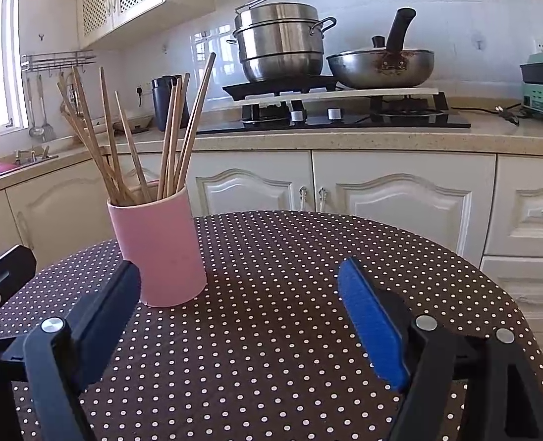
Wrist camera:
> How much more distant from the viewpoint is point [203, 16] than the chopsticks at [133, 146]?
From the camera, point [203, 16] is more distant than the chopsticks at [133, 146] by 90 cm.
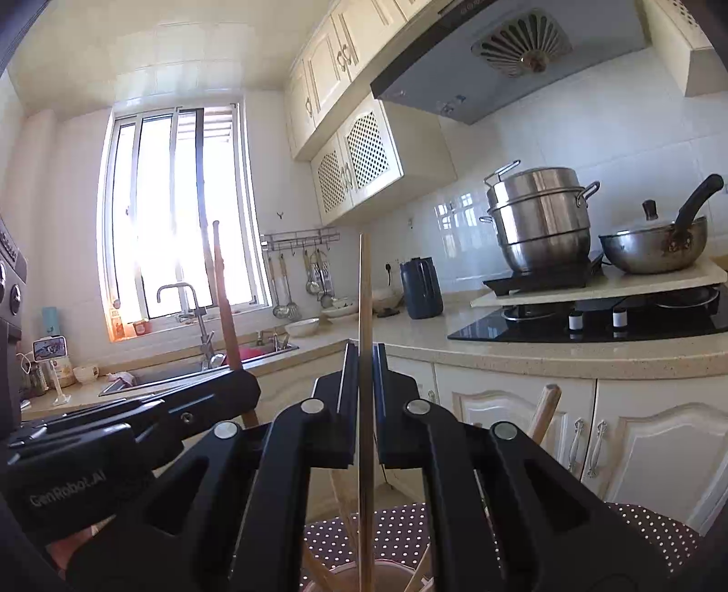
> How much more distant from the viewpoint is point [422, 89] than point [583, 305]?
From the camera, point [422, 89] is more distant than point [583, 305] by 24 cm.
